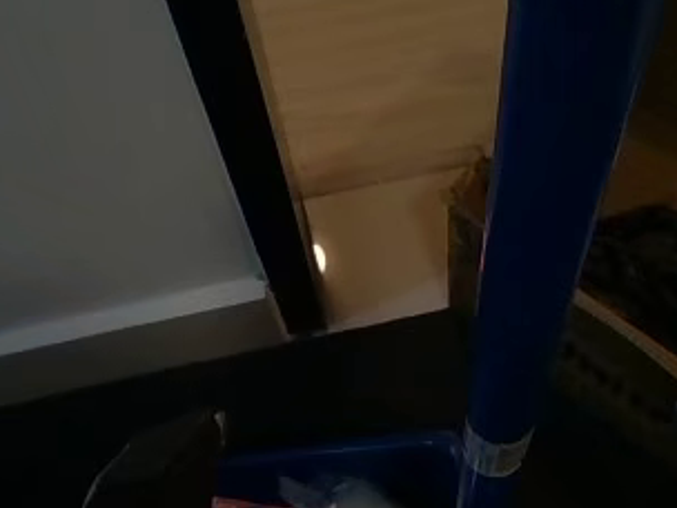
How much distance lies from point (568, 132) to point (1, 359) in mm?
626

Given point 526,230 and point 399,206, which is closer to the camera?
point 526,230

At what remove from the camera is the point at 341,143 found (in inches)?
32.87

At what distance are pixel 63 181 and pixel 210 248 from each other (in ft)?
0.412

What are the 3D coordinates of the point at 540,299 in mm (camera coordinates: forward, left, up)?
(168, -38, -9)

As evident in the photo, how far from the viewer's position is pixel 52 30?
0.442 metres

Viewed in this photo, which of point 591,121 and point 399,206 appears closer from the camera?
point 591,121

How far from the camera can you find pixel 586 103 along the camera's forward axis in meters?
0.120

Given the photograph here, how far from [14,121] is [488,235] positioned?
15.29 inches

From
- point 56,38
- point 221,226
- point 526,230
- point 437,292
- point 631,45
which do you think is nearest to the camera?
point 631,45

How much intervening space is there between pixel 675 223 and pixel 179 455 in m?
0.656

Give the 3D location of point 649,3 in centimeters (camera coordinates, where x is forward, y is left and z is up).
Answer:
(10.8, -3.7, 3.0)

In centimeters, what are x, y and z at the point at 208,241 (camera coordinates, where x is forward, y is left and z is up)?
(62.5, 9.0, 0.8)

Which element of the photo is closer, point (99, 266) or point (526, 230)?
point (526, 230)

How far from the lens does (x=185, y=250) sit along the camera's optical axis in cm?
62.7

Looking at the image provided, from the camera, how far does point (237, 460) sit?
2.083 ft

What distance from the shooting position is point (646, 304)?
0.656 meters

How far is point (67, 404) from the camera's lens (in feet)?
2.383

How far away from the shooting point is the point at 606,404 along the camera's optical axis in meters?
0.639

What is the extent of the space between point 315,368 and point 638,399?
25.7 cm

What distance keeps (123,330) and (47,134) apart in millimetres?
213

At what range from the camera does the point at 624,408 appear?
24.48 inches

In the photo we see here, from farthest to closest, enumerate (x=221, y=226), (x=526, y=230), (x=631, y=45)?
(x=221, y=226)
(x=526, y=230)
(x=631, y=45)
